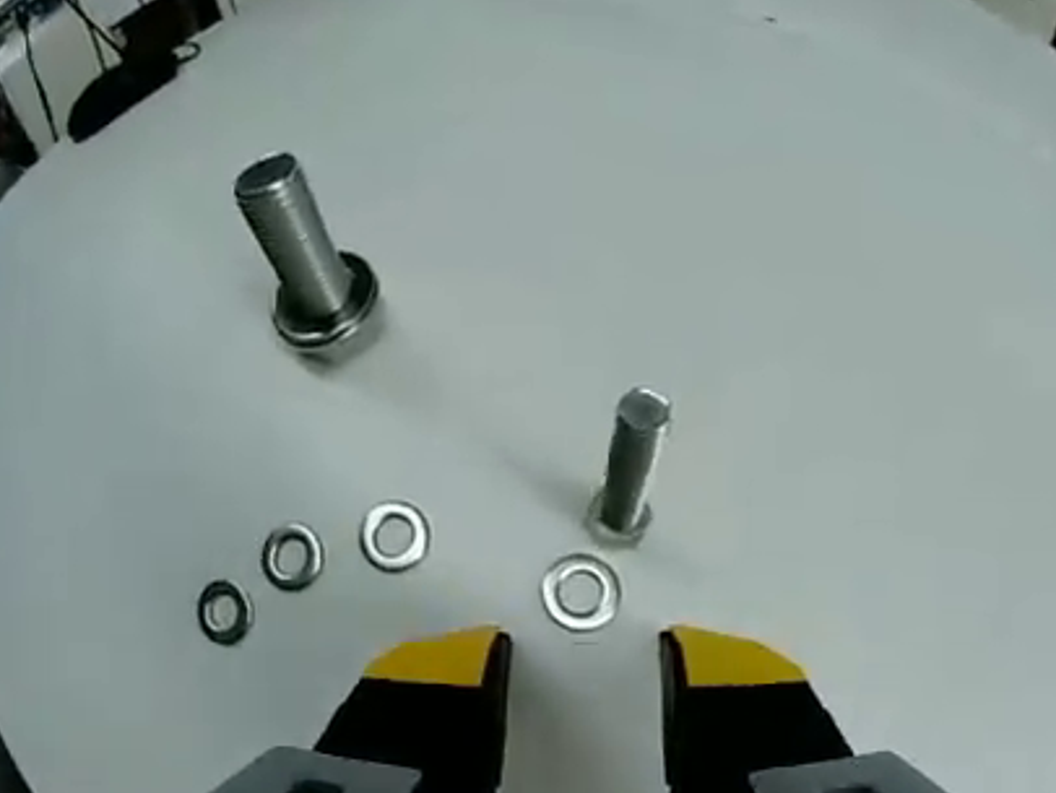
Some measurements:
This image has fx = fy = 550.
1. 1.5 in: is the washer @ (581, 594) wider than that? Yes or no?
no
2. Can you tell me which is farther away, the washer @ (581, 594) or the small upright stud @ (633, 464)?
the washer
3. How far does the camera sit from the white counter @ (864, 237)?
19.8 cm
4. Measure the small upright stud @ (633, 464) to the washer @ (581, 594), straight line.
4.9 cm
